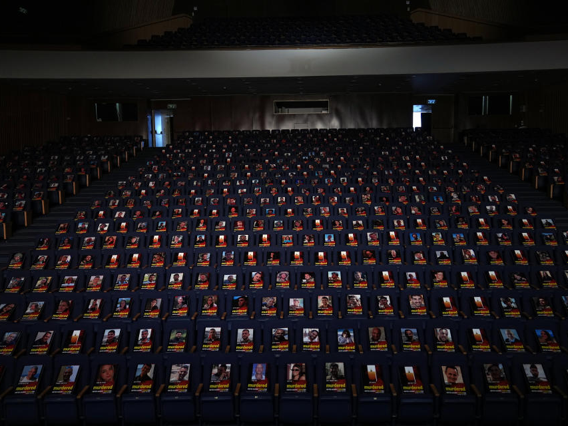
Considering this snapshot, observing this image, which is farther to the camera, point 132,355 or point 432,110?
point 432,110

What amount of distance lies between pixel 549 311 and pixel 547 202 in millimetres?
4467

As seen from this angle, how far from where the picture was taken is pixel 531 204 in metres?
8.22

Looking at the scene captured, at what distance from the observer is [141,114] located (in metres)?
15.9

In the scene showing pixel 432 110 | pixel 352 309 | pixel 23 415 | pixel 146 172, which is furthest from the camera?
pixel 432 110

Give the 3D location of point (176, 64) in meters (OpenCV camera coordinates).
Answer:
(-2.41, -3.35, 10.94)

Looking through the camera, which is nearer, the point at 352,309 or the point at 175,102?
the point at 352,309

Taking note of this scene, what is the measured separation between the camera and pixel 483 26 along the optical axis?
1298 centimetres

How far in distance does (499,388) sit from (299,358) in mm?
1520

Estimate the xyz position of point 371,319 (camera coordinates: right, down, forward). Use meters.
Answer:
(0.78, 0.95, 4.29)

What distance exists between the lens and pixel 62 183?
9.07 m

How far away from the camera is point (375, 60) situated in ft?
35.4

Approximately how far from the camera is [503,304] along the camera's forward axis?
461 centimetres

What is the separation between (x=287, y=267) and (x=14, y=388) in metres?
2.73

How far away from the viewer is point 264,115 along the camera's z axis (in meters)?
15.5

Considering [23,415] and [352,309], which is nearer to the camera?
[23,415]

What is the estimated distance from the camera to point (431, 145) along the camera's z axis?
11.5 metres

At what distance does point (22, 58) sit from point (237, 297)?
866 cm

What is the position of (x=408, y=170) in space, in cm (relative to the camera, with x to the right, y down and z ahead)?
(228, -77, 879)

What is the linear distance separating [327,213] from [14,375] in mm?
4208

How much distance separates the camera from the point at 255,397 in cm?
361

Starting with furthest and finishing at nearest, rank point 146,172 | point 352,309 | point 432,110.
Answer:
point 432,110 > point 146,172 > point 352,309

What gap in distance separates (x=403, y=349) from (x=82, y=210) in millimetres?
5502
